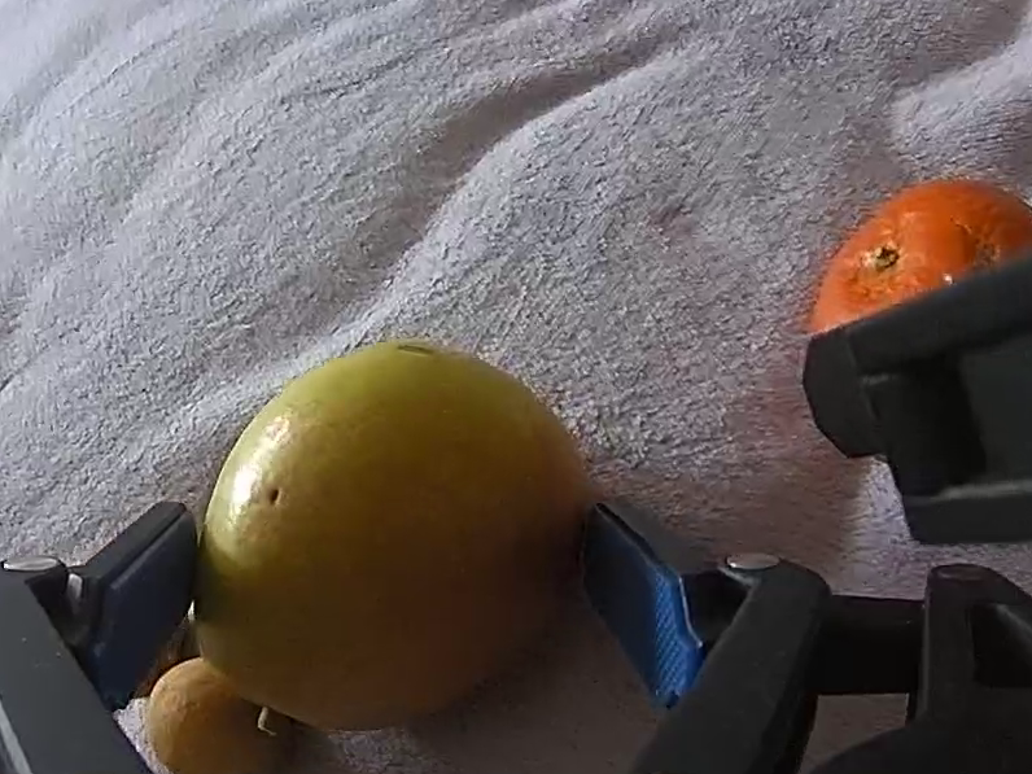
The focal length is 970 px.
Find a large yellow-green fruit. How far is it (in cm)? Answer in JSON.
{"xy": [389, 525], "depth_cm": 12.4}
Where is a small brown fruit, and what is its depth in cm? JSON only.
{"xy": [197, 735], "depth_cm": 15.4}
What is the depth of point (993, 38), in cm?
18.2
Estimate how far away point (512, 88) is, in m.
0.244
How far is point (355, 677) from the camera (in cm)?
12.7
